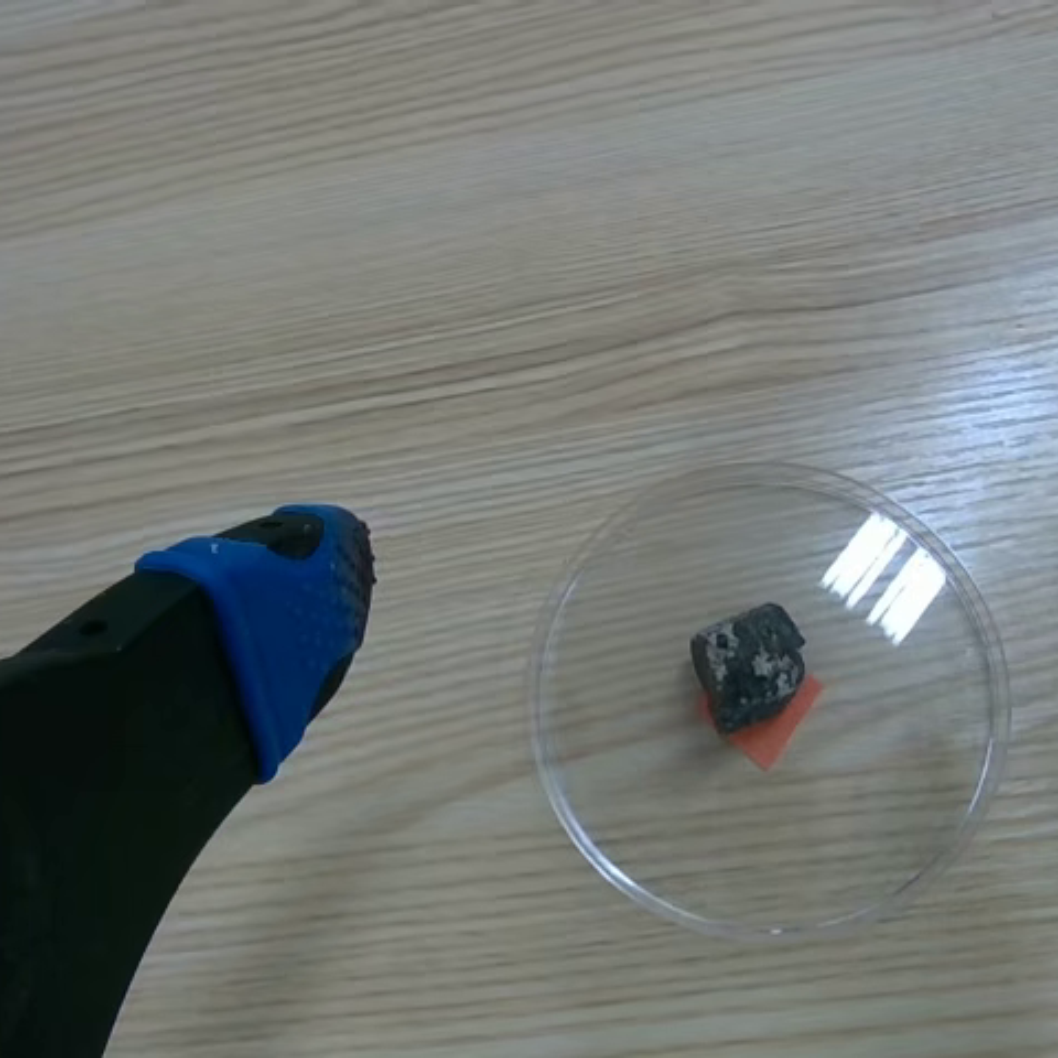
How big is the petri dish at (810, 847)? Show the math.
Physical size ≈ 9.6 cm
Opposite edges: (532, 702), (1008, 702)
Size in pixels = 1008 − 532 = 476 px
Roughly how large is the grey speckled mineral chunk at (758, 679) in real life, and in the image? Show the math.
Physical size ≈ 2.1 cm
Opposite edges: (734, 618), (773, 716)
Size in pixels = √((773 − 734)² + (716 − 618)²) = 105 px
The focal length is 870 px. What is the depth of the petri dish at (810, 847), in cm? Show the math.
Distance from the camera = focal length × physical size ÷ size in pixels = 870 × 9.6 ÷ 476 = 17.5 cm
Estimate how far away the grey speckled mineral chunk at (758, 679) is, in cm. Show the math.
Distance from the camera = focal length × physical size ÷ size in pixels = 870 × 2.1 ÷ 105 = 17.4 cm
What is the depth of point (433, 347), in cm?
21.0
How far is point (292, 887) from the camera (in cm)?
17.4
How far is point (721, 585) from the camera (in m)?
0.185
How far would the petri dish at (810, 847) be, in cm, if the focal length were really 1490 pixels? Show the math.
Distance from the camera = focal length × physical size ÷ size in pixels = 1490 × 9.6 ÷ 476 = 30.1 cm
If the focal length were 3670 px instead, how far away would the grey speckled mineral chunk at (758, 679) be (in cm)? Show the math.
Distance from the camera = focal length × physical size ÷ size in pixels = 3670 × 2.1 ÷ 105 = 73.4 cm
